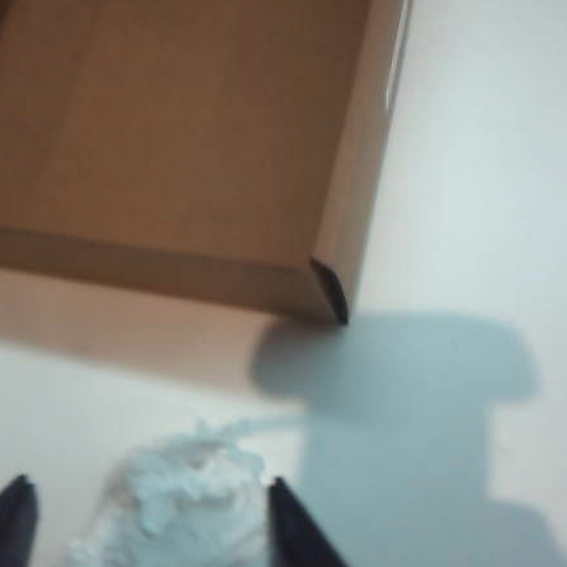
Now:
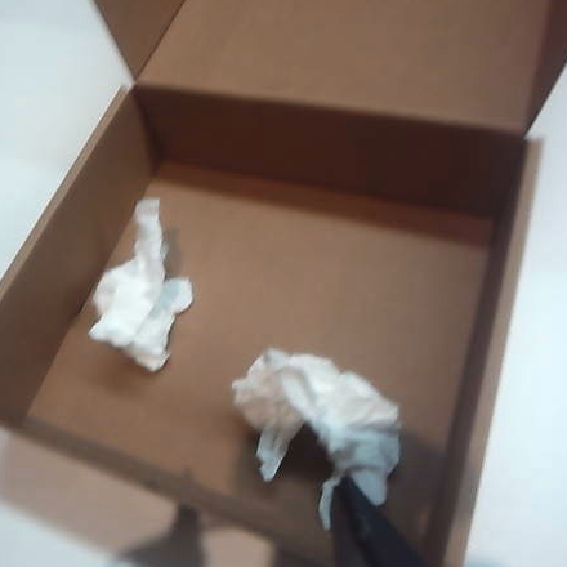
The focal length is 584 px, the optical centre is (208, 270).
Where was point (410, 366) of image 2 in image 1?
[319, 82]
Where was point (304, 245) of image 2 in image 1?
out of view
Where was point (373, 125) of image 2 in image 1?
out of view
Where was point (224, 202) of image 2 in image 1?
out of view
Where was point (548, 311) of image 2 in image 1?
out of view
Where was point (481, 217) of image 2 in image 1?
out of view
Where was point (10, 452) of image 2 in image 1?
out of view
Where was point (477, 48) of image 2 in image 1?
out of view
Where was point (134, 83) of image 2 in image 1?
out of view
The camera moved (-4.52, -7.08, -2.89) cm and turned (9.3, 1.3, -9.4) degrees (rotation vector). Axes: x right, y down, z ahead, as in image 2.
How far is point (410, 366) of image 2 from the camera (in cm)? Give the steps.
In image 1: (319, 82)
Lens distortion: small
Without the rotation = (319, 82) rotated by (-9.3, -1.3, 9.4) degrees = (322, 201)
Shift in y = 201 - 366 = -165 px
Pixels from centre = 201 - 270 = -69 px
Depth = (focal length · move down - pixels from centre · move ahead) / shift = (584 · (-7.08) - (-69) · (-2.89)) / (-165) = (-4134.72 - 199.41) / (-165) = -4334.13 / (-165) = 26.3 cm
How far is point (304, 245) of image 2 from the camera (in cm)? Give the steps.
In image 1: out of view, so can't triangulate
Depth by eye ≈ 30.9 cm
